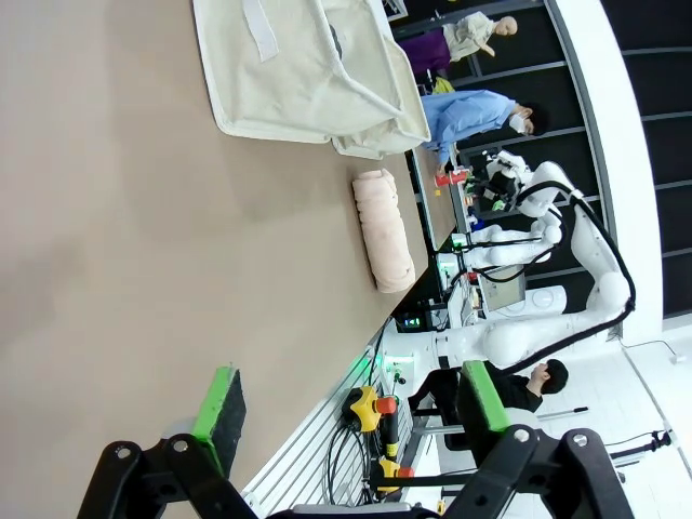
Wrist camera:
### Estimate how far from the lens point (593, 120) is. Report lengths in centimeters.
About 331.7 centimeters

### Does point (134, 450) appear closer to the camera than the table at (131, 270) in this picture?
Yes

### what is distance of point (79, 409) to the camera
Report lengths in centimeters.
About 18.9 centimeters

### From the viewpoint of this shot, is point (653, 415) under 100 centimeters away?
No

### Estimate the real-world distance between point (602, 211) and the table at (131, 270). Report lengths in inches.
About 172.7 inches

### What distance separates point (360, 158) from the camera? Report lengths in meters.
About 0.758 meters

